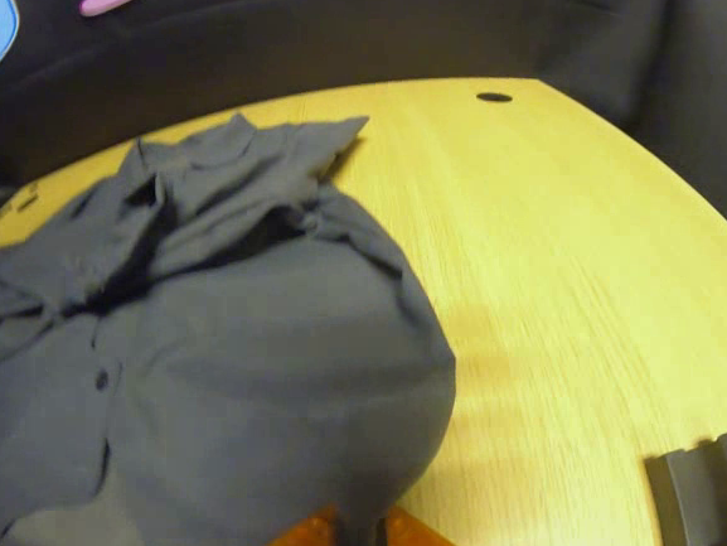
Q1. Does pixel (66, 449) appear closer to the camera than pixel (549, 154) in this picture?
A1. Yes.

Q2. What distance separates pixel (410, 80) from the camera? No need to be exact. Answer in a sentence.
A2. Along the camera's viewing axis, pixel (410, 80) is 64 cm out.

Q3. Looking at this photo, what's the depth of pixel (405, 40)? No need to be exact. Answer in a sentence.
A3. Along the camera's viewing axis, pixel (405, 40) is 57 cm out.

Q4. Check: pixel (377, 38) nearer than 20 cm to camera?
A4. No.

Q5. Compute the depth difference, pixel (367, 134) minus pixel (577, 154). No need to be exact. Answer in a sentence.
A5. Measured from the camera, pixel (367, 134) sits behind pixel (577, 154) by 9 cm.

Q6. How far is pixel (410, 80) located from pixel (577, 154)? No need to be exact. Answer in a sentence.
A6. In the real scene, pixel (410, 80) and pixel (577, 154) are separated by 38 cm, point to point.

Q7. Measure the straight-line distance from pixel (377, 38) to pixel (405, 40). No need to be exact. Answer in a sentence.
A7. A string stretched from pixel (377, 38) to pixel (405, 40) would measure 5 cm.

